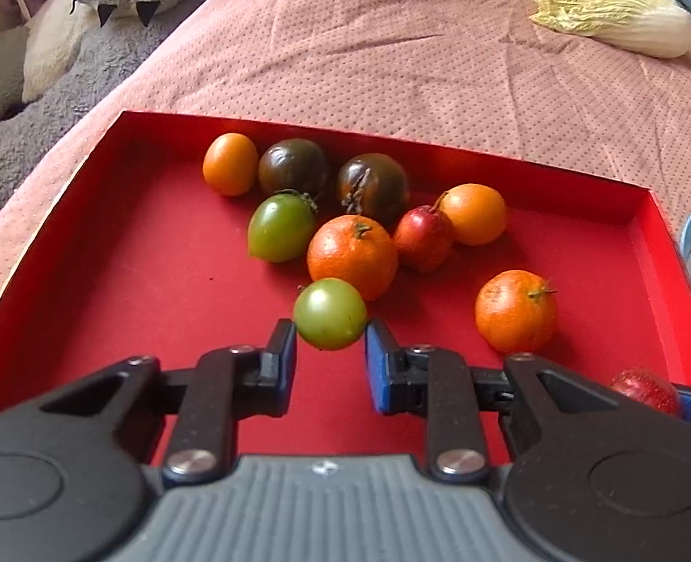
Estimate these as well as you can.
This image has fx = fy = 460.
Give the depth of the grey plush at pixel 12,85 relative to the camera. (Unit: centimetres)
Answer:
about 64.8 cm
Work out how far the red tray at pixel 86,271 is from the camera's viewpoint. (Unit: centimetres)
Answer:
about 20.7 cm
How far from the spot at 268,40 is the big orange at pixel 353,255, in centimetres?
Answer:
about 23.4 cm
